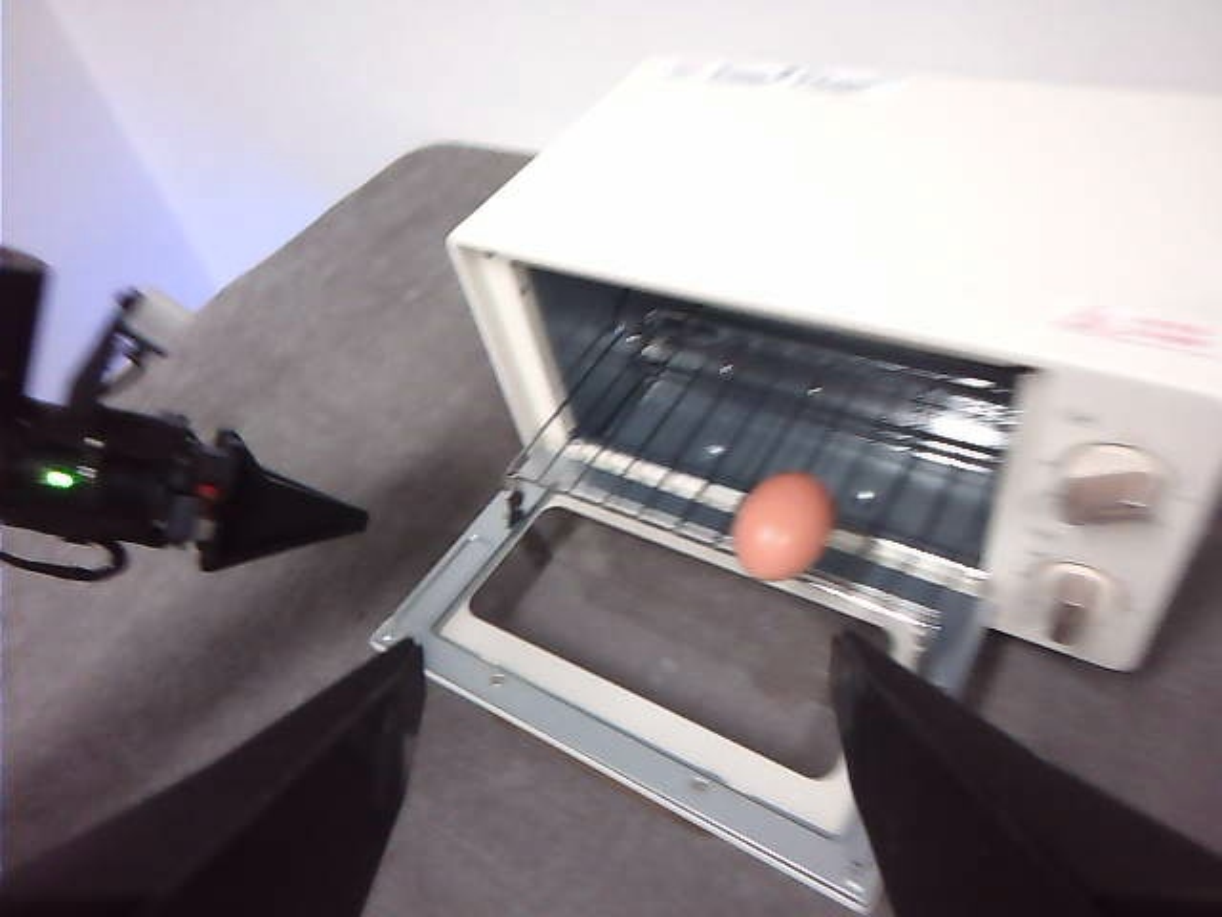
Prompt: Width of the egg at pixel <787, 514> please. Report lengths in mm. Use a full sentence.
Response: The span of the egg at pixel <787, 514> from edge to edge is 49 millimeters.

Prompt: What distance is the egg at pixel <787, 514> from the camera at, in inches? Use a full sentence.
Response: The camera is separated from the egg at pixel <787, 514> by 16.8 inches.

